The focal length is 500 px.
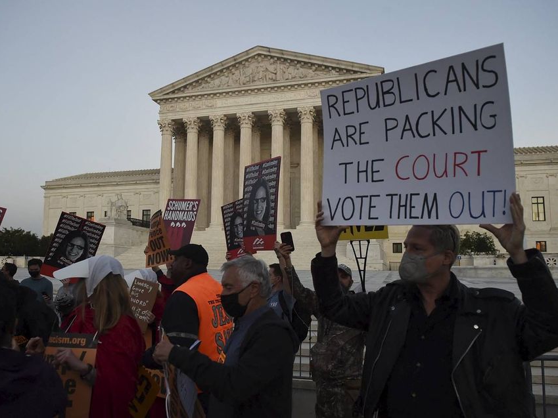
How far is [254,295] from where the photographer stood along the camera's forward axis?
2736 millimetres

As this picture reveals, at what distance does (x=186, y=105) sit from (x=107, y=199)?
2219 centimetres

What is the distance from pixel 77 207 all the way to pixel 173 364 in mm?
63540

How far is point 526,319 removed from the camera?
2.29 metres

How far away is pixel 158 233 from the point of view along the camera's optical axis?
295 inches

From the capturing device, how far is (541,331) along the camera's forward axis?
2177 mm

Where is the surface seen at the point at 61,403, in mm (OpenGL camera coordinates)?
(-965, -863, -2188)

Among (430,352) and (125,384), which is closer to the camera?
(430,352)

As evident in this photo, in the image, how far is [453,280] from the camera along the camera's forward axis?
102 inches

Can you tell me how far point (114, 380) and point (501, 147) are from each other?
101 inches

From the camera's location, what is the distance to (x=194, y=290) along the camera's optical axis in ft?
11.0

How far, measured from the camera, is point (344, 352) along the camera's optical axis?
440 centimetres

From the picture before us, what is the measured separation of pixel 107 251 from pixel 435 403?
126 feet

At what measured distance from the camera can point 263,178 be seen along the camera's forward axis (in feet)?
26.8

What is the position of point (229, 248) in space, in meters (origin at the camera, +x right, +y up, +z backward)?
(-0.89, -0.71, -8.92)

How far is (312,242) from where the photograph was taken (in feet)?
116

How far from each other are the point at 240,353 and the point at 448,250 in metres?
1.21

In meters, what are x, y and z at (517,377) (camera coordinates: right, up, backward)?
(1.08, -0.77, -2.28)

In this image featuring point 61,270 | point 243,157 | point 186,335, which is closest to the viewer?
point 186,335

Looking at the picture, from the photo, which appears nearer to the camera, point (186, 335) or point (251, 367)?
point (251, 367)

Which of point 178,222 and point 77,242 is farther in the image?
point 178,222

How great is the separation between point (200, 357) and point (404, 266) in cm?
111

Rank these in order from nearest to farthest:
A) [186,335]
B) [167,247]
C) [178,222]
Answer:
[186,335]
[167,247]
[178,222]
